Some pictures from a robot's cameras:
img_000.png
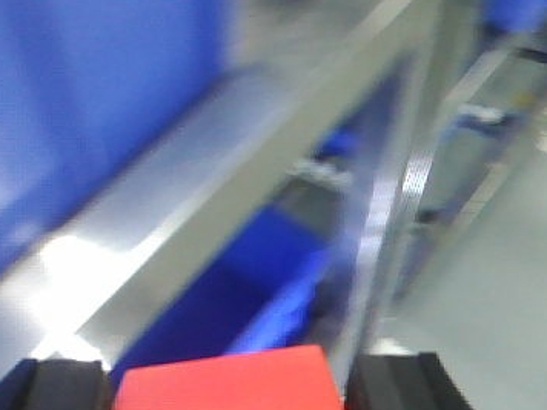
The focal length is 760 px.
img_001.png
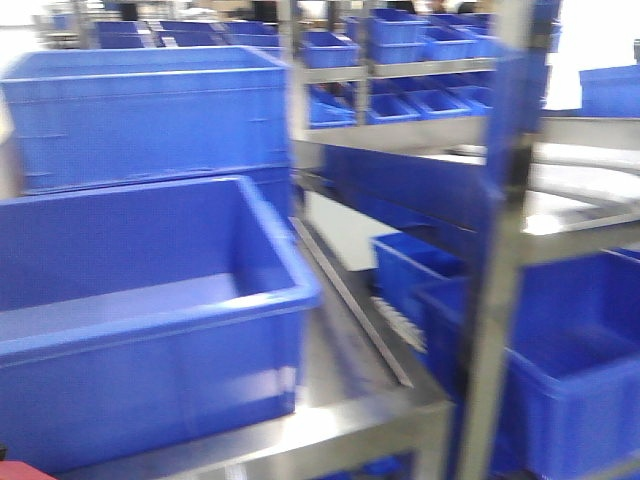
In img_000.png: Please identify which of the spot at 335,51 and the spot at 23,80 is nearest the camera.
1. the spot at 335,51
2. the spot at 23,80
2.

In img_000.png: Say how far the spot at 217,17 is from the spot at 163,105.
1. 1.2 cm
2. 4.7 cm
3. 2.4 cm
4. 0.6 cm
2.

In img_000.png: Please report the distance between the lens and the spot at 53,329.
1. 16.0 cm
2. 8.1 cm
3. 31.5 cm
3.

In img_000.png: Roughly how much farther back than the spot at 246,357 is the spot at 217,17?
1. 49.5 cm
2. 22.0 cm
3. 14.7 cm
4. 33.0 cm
2.

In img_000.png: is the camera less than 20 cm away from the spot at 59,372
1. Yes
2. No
1.

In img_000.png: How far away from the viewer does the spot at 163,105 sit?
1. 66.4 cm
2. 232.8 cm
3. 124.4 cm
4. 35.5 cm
4.

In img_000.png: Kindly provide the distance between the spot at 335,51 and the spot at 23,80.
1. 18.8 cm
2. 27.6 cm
1.

